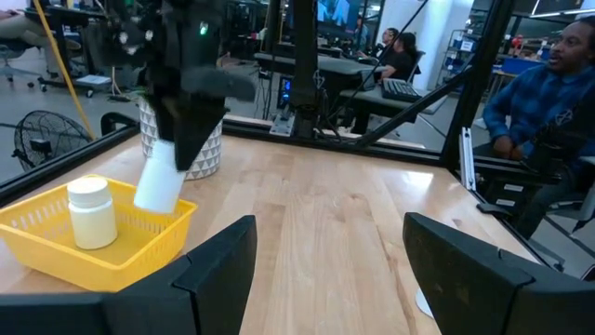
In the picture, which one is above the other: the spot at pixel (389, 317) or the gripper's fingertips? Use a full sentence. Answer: In the picture, the gripper's fingertips are above the spot at pixel (389, 317).
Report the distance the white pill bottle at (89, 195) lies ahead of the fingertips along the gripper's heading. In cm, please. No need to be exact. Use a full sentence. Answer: The approach-axis offset between the TCP and the white pill bottle at (89, 195) is 18 cm.
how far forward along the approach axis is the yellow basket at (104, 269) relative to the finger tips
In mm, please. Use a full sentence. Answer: In the pointing direction, the distance still to close between the jaws and the yellow basket at (104, 269) is 113 mm.
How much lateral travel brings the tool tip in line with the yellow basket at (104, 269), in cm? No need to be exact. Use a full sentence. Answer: The lateral shift required before the jaws line up with the yellow basket at (104, 269) is 18 cm left.
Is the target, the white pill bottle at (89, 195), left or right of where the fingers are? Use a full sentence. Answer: Relative to my fingers, the white pill bottle at (89, 195) is on my left.
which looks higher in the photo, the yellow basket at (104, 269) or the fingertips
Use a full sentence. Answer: In the photo, the fingertips appear higher than the yellow basket at (104, 269).
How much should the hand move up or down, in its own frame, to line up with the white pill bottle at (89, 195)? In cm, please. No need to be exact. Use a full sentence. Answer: The up/down move of the end effector in its own frame that lines it up with the white pill bottle at (89, 195) is 7 cm down.
